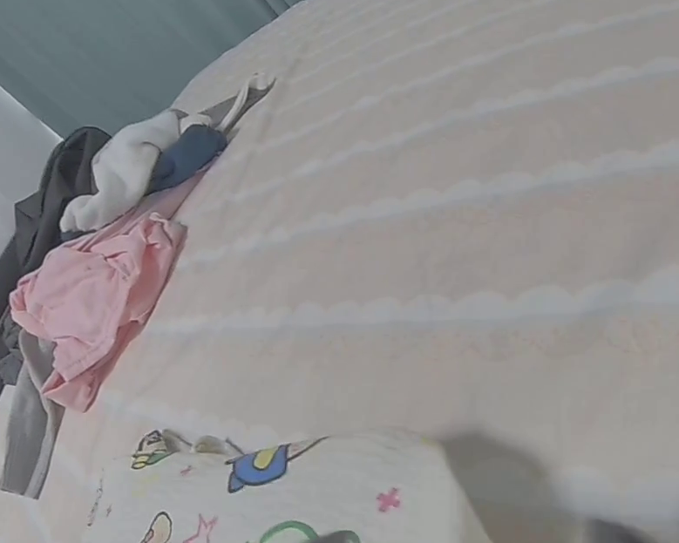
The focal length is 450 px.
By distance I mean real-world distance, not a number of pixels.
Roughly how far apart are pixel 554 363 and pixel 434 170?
0.530ft

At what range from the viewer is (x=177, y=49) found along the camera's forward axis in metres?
1.686

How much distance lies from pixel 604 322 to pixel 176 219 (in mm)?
547

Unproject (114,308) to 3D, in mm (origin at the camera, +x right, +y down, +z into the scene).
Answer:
(-237, 36, 466)

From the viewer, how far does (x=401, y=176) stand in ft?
0.994

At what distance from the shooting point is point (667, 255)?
14.6 centimetres

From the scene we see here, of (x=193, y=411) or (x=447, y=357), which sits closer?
(x=447, y=357)

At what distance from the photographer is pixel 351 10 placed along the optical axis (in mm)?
725

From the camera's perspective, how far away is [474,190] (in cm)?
24.5

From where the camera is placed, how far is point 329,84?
529 millimetres

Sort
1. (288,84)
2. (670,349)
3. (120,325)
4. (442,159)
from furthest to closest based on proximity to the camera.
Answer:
1. (288,84)
2. (120,325)
3. (442,159)
4. (670,349)

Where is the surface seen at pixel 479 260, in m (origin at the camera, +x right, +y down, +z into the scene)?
(0.068, -0.006, 0.214)

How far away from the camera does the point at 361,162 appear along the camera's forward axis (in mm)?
352

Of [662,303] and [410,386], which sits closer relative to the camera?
[662,303]

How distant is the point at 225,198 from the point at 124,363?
0.675 ft

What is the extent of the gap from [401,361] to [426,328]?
0.020 metres

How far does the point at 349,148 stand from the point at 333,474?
29.3 centimetres

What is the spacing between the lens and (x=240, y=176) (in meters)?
0.525

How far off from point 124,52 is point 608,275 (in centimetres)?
209.6

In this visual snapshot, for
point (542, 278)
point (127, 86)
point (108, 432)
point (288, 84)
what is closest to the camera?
point (542, 278)

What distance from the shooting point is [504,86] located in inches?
11.36

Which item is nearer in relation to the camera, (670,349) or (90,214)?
(670,349)

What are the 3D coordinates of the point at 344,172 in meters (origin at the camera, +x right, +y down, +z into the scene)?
(0.003, -0.078, 0.360)
